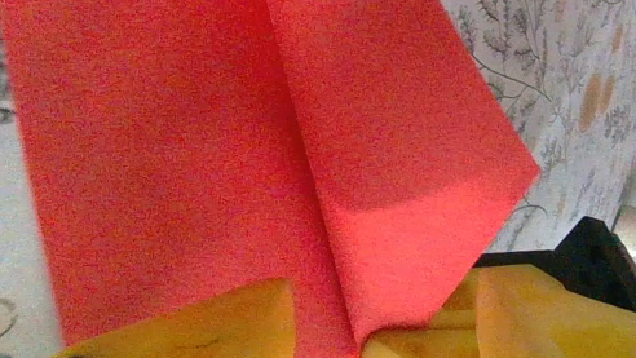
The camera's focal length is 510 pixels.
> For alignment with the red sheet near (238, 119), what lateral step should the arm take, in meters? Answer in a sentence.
Centering the tool tip on the red sheet near (238, 119) calls for a sideways translation of 0.030 m to the left.
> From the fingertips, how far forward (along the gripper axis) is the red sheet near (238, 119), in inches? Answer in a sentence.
The forward distance from the fingertips along the gripper's pointing direction to the red sheet near (238, 119) is 0.9 in.
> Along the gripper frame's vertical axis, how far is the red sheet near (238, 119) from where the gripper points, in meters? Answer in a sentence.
The gripper's vertical error to the red sheet near (238, 119), expressed in its own frame, is 0.026 m up.
